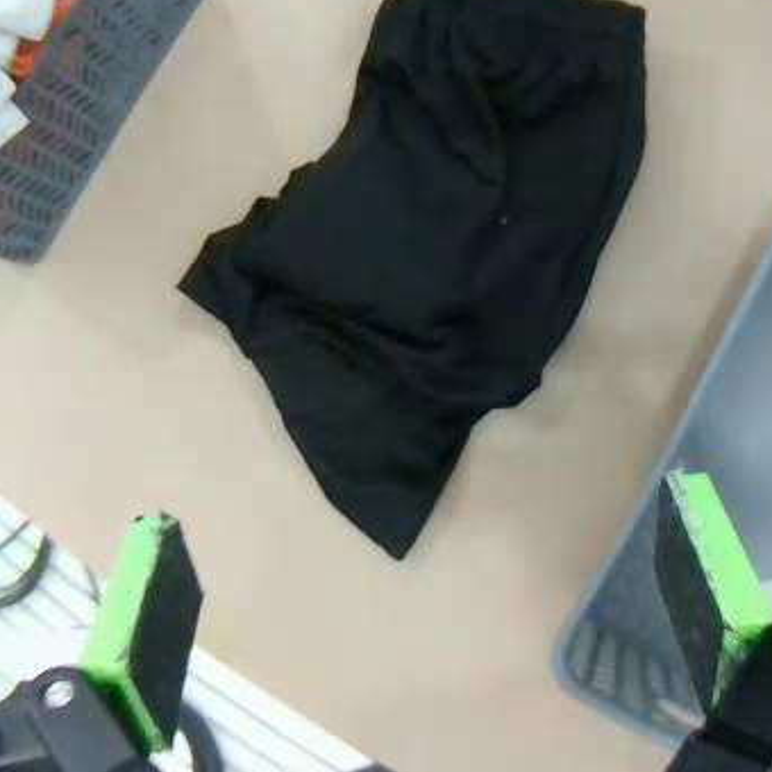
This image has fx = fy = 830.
1. Ignore everything else; how wide is the plain black garment @ (403,294)? A rough figure will do.
19 centimeters
2. In the real world, how long is the plain black garment @ (403,294)? A rough figure will do.
33 centimeters
